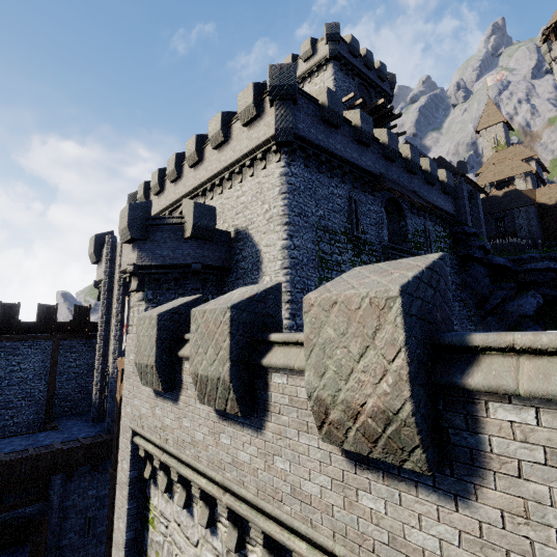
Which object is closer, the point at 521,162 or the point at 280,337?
the point at 280,337

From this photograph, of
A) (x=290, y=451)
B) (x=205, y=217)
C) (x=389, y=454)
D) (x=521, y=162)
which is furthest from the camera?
(x=521, y=162)

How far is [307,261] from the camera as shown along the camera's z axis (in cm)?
1575

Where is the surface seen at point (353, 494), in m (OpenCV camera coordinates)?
(0.89, 2.59, 4.18)

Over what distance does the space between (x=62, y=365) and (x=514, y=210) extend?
45.6 m

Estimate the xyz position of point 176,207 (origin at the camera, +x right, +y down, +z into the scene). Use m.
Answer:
(-7.47, -5.21, 23.75)

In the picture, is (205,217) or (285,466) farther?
(205,217)

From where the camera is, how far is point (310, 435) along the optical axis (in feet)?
15.5

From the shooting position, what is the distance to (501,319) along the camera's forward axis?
28.3m

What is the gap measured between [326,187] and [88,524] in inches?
772

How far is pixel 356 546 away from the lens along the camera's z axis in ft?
13.5

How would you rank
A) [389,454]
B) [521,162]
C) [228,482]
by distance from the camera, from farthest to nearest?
[521,162] > [228,482] > [389,454]

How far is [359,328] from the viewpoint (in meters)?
3.68

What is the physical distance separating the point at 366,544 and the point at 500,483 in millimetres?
1786

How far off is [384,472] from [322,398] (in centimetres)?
103

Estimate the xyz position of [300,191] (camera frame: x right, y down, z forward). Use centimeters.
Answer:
(104, -429, 1606)

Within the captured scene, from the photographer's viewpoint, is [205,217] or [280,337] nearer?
[280,337]

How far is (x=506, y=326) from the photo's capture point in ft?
92.0

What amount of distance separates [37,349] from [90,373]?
11.8ft

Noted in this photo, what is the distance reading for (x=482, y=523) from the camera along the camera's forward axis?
320 centimetres

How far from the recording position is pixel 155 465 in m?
8.50

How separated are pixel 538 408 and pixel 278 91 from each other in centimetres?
1618

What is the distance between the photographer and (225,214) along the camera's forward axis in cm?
1903
